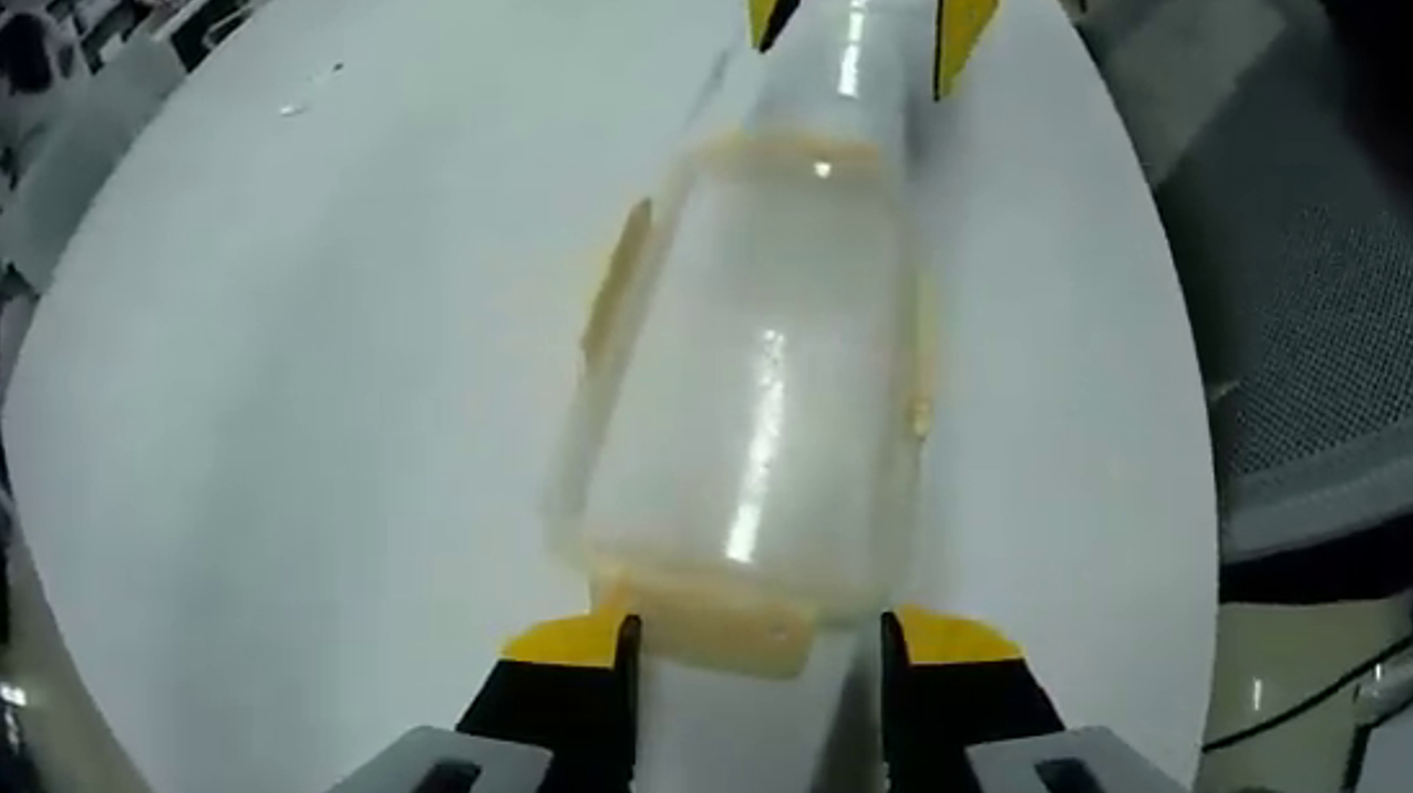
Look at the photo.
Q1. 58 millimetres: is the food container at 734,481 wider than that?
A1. yes

